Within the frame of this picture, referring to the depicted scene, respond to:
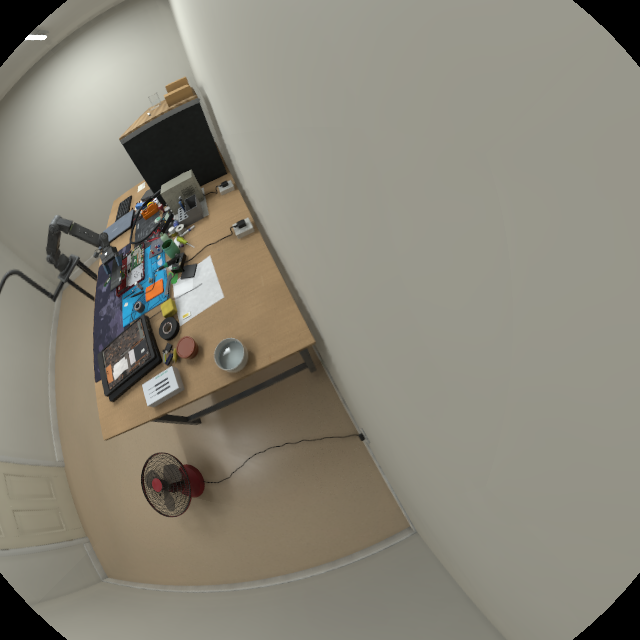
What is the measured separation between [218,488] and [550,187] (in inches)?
71.23

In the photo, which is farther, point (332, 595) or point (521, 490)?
point (332, 595)

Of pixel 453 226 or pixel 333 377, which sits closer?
pixel 453 226

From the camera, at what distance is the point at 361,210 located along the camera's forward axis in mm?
161

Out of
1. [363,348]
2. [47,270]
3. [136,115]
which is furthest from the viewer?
[47,270]

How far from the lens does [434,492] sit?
0.30 m

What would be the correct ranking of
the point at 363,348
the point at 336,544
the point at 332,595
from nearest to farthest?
the point at 363,348 < the point at 332,595 < the point at 336,544

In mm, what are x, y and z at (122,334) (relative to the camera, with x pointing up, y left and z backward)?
(-64, 872, -839)

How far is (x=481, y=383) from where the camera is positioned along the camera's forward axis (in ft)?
0.38

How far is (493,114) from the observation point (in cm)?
4.2

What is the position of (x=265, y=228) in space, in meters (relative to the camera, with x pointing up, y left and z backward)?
(0.409, 0.244, -1.029)

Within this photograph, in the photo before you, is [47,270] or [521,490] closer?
[521,490]

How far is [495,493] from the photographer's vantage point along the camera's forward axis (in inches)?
4.92

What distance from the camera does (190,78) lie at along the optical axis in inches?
49.87

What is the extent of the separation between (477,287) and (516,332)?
0.03m

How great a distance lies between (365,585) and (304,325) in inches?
51.42

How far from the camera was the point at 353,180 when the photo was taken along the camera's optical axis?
0.15 meters

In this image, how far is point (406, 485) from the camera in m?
0.56

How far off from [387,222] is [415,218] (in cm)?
2.9

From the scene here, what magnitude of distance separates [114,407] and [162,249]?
2.655 feet

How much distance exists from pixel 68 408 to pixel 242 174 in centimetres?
285.4

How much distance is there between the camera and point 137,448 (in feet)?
4.44

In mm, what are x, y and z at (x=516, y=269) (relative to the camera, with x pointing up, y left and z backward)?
(18, -71, -67)
